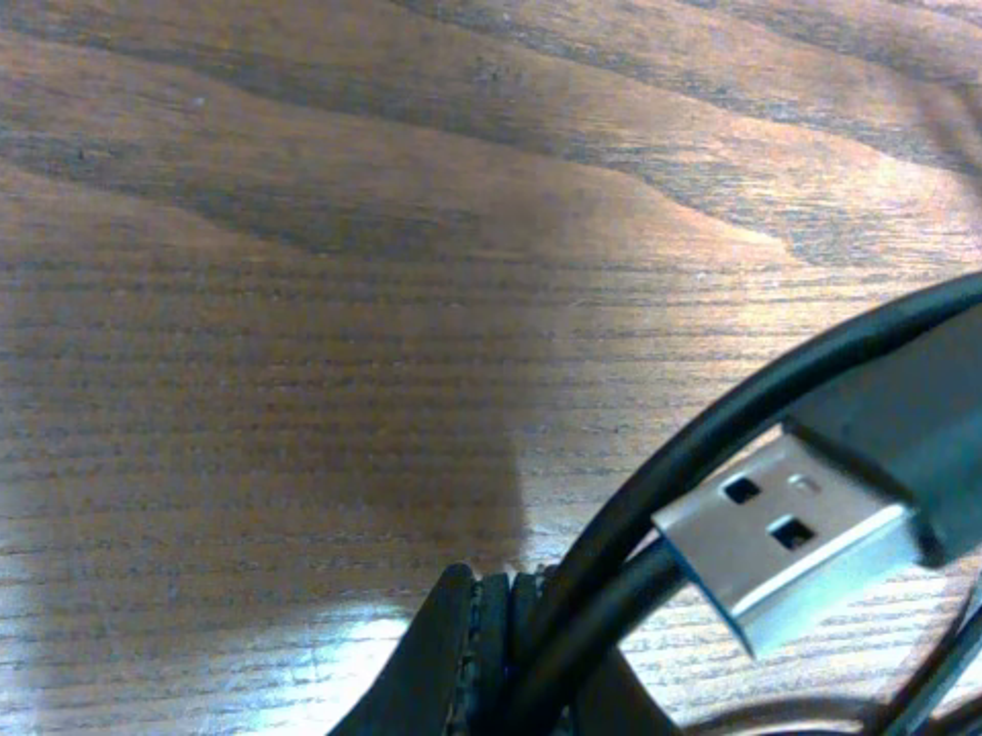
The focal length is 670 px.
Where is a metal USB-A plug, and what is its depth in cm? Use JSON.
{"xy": [786, 534], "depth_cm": 6.6}
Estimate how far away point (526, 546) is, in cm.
10.8
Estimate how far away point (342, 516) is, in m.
0.099
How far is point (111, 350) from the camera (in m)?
0.088
